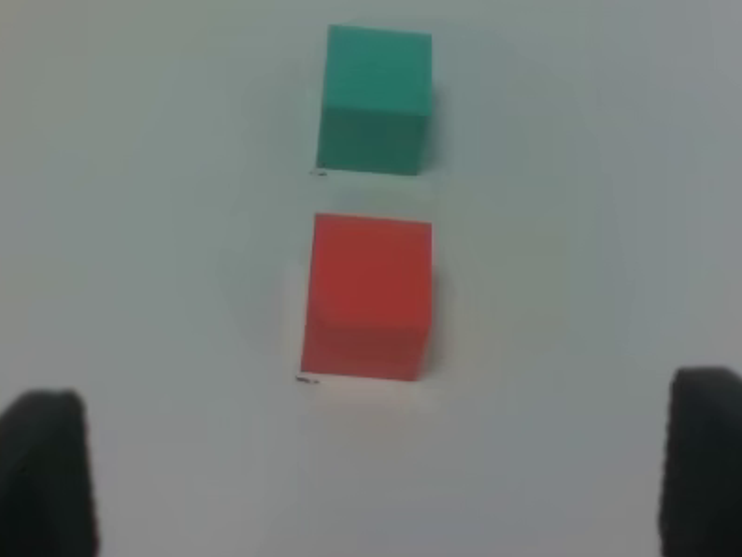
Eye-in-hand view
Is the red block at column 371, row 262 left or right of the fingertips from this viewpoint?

right

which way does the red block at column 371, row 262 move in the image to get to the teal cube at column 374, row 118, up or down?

up

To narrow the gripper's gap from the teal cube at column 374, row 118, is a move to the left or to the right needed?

right

